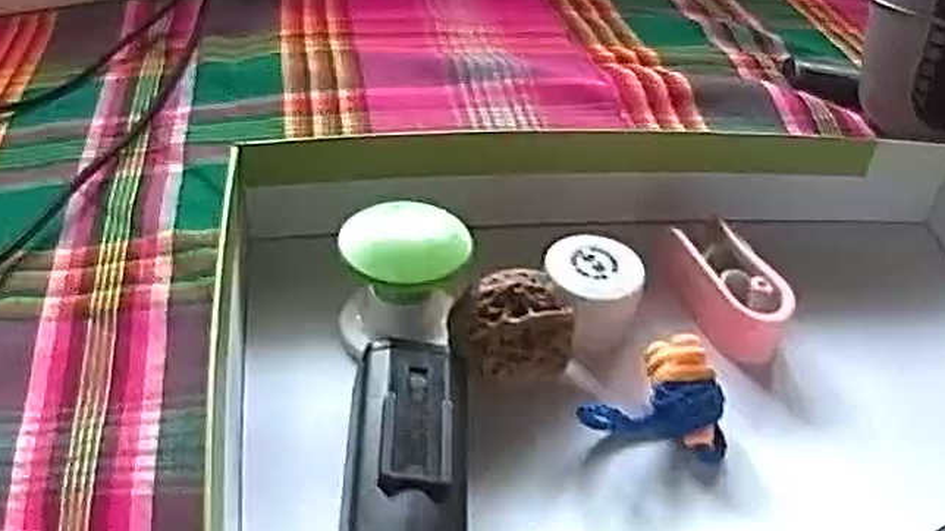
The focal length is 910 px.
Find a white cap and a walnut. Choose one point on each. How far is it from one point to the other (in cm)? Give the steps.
White cap: pixel (593, 282), depth ≈ 23.4 cm
Walnut: pixel (520, 326), depth ≈ 21.4 cm
Gap in the image plane ≈ 2.4 cm
Depth gap = 23.4 − 21.4 = 2.0 cm
Total distance = √(gap in the image plane² + depth gap²) = √(2.4² + 2.0²) = 3.1 cm
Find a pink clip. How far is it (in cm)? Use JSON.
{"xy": [732, 289], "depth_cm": 25.3}
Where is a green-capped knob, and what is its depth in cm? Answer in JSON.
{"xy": [407, 263], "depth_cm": 21.5}
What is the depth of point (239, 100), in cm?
31.8
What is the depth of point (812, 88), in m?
0.365
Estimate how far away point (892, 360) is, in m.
0.251
